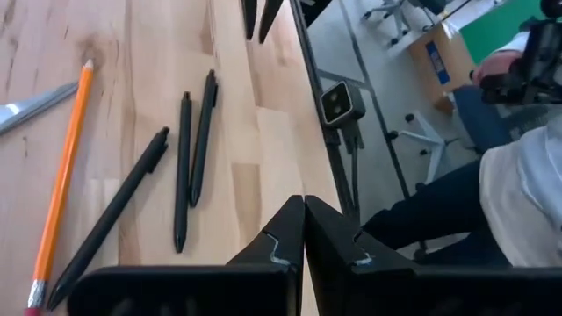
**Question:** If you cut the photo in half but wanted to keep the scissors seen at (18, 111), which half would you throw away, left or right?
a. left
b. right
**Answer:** b.

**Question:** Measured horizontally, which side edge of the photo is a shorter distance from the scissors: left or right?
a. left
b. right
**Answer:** a.

